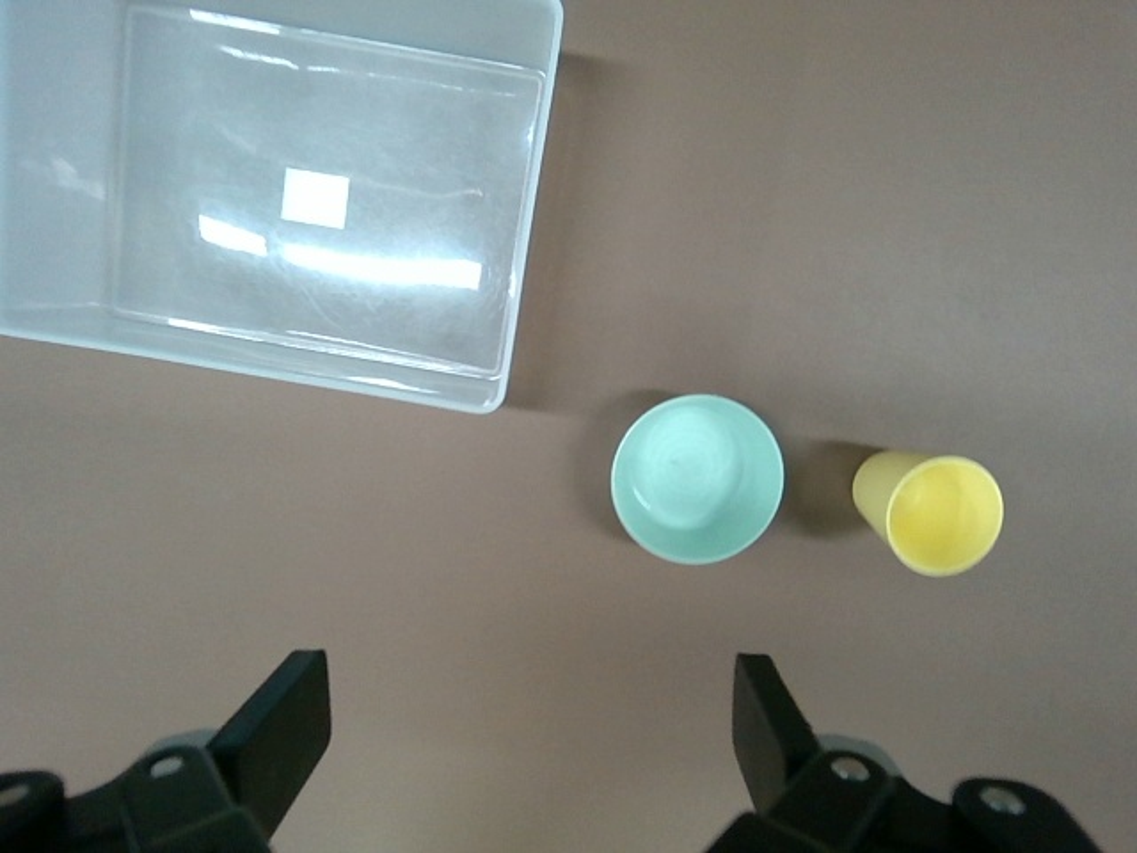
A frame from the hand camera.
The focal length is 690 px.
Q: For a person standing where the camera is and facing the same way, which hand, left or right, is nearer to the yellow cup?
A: Right.
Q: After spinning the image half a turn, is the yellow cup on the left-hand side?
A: Yes.
